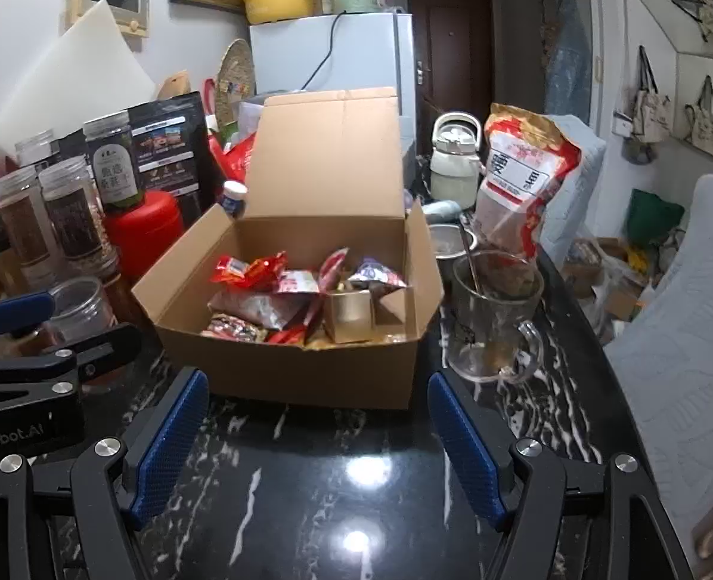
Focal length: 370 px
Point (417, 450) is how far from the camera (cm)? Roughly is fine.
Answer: roughly 29 centimetres
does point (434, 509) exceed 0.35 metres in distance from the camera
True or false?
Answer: false
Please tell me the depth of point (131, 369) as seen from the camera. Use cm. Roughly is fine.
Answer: roughly 36 centimetres
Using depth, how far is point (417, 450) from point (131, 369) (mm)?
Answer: roughly 322 millimetres
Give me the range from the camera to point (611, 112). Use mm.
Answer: roughly 1434 millimetres
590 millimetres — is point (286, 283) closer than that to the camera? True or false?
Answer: true
